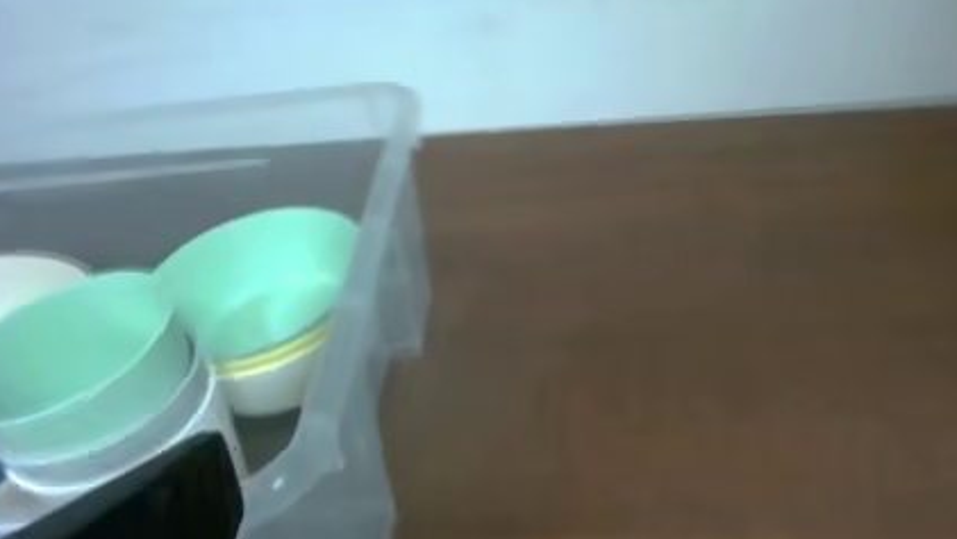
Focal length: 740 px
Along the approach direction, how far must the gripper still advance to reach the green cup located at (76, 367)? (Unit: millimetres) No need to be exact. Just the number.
170
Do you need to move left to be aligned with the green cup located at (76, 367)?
Yep
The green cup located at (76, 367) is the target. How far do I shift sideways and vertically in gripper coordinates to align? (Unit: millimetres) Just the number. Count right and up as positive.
-212, -114
